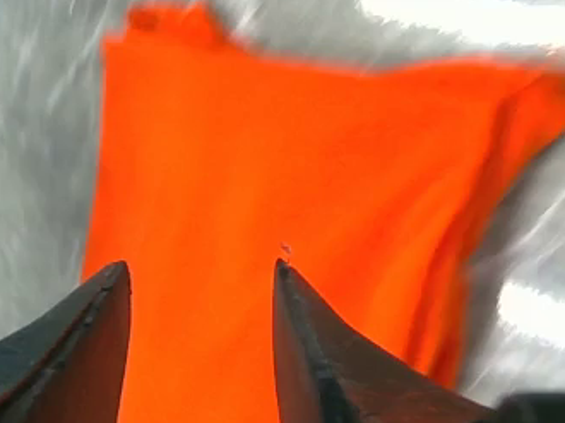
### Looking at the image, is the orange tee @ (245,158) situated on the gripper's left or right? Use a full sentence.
Horizontally, the orange tee @ (245,158) is offset from the gripper to the right.

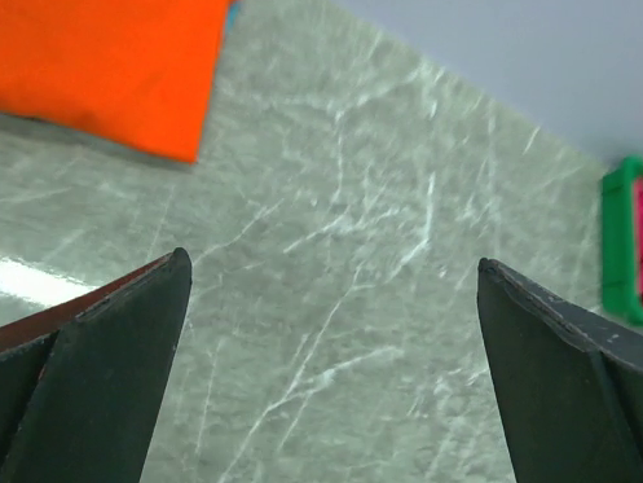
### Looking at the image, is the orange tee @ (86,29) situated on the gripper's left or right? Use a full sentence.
Horizontally, the orange tee @ (86,29) is offset from the gripper to the left.

